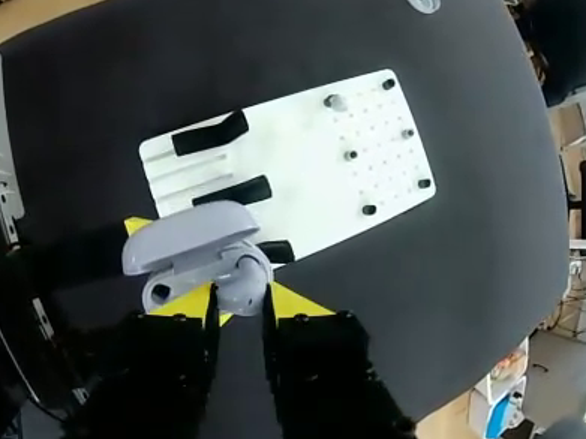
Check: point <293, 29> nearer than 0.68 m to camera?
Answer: yes
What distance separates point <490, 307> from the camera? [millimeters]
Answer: 405 mm
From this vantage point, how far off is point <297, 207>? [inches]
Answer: 12.3 in
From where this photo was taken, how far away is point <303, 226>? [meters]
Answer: 0.316 m
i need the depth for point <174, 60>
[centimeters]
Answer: 28.2 cm
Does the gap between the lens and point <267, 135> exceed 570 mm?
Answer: no
